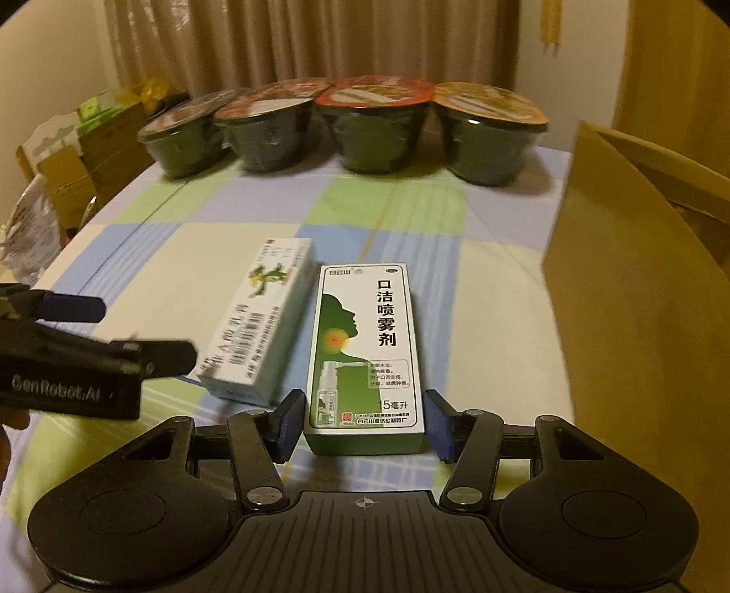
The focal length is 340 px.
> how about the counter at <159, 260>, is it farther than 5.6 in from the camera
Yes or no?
Yes
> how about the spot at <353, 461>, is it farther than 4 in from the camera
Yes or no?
Yes
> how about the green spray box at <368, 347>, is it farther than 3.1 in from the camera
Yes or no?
Yes
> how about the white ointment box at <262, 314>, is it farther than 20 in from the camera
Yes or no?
No
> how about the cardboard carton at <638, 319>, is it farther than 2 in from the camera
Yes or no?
Yes
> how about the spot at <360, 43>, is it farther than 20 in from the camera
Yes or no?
Yes
